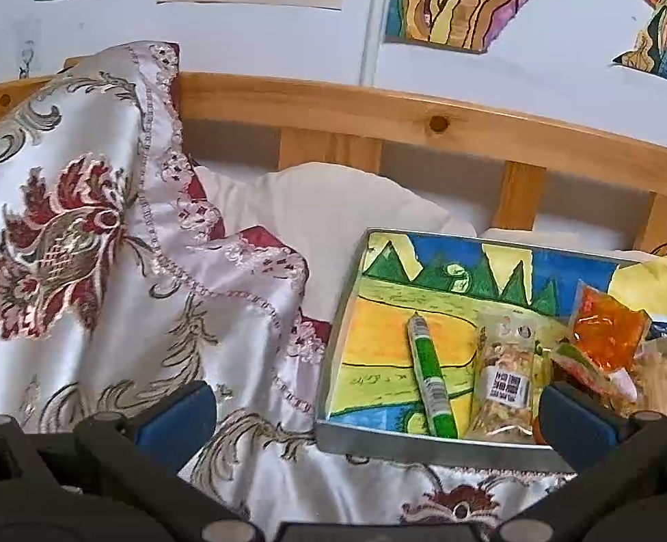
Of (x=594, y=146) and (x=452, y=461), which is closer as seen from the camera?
(x=452, y=461)

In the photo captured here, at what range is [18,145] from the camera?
1.096 feet

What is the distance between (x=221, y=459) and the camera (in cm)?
26.6

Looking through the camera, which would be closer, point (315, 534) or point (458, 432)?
point (315, 534)

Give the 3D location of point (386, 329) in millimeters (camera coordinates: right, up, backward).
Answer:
(45, -50, -431)

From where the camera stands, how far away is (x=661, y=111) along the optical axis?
1.707ft

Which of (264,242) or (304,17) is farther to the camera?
(304,17)

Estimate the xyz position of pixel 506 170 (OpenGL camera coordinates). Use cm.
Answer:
(19.2, 11.2, -53.5)

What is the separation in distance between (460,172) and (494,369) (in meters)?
0.280

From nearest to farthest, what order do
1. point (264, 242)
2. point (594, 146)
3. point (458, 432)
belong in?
point (458, 432), point (264, 242), point (594, 146)

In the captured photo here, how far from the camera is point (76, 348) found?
25.5cm

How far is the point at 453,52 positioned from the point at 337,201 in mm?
236

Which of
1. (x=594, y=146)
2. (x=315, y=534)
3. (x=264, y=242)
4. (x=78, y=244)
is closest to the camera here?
(x=315, y=534)

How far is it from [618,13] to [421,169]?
1.061 feet

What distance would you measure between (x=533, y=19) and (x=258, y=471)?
556 millimetres

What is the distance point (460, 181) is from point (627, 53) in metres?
0.274

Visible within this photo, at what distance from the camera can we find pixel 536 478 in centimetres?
30.1

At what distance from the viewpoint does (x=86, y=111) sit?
388 mm

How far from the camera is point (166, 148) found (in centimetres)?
47.5

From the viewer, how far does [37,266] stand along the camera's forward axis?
30.5 centimetres

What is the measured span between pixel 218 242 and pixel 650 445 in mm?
377

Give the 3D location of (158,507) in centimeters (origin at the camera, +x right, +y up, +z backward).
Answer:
(-2.6, -3.4, -6.6)

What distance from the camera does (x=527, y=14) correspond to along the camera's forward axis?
51.7 cm
